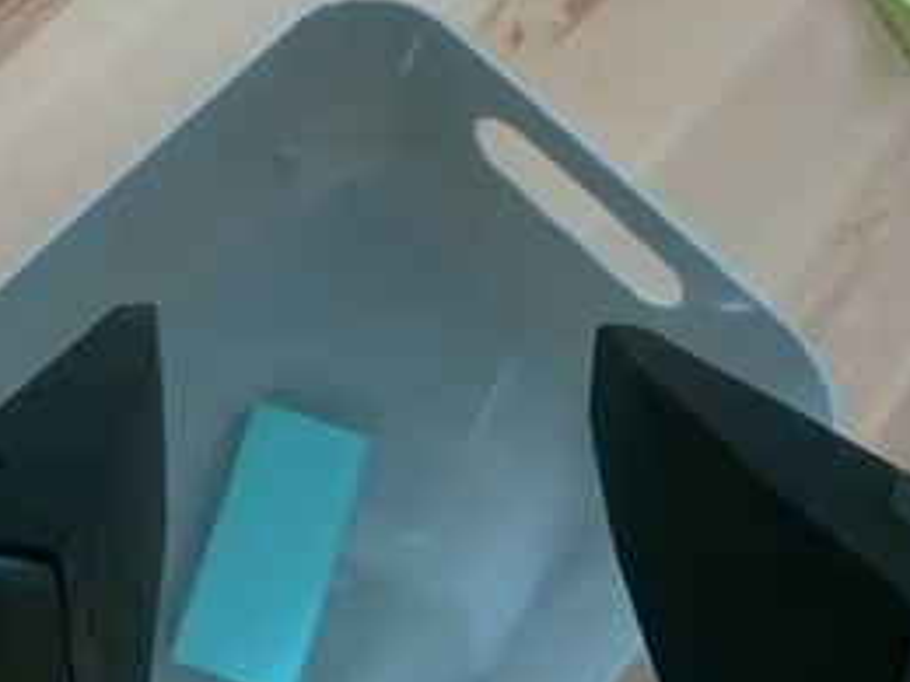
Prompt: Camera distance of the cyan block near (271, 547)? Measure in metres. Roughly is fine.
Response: 0.26 m

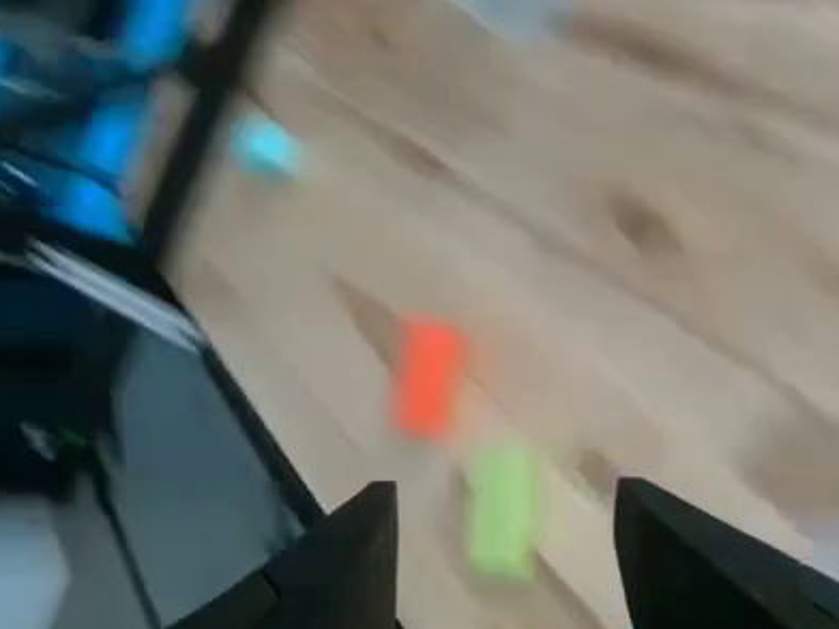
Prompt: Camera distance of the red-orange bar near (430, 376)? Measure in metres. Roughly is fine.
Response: 0.39 m

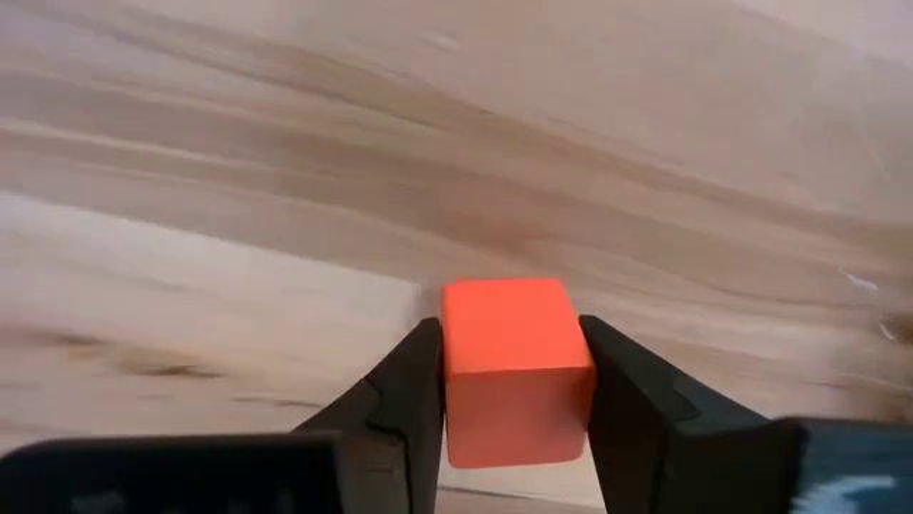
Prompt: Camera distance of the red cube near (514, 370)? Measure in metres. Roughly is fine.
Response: 0.08 m

